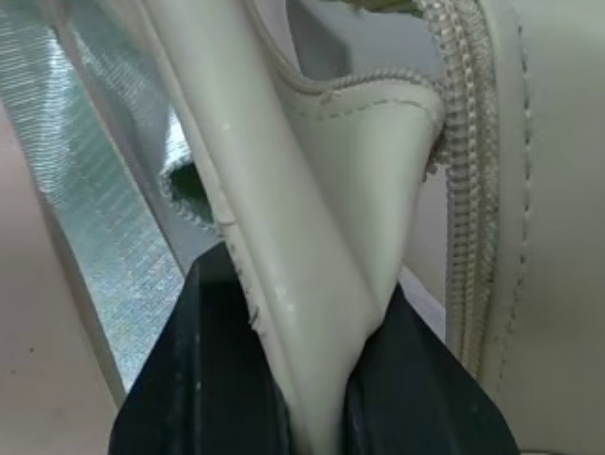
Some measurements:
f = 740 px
Q1. Give me the range from the camera to the strap at <235, 162>. [cm]
A1. 7.1 centimeters

Q2. In this image, is the point at <235, 207> over 4 centimeters away from the camera? Answer yes or no.
A2. yes

Q3. So how far away from us is the point at <273, 104> in this picture, in cm?
A3. 7.6 centimeters

Q4. Distance from camera: which is greater, the point at <357, 343> or the point at <558, 219>?
A4. the point at <558, 219>

Q5. What is the Euclidean distance between the point at <470, 209> and the strap at <235, 162>, in cm?
A5. 3.0 centimeters

Q6. What's the z-distance of the point at <470, 209> from the camera, in cm?
A6. 8.7 centimeters

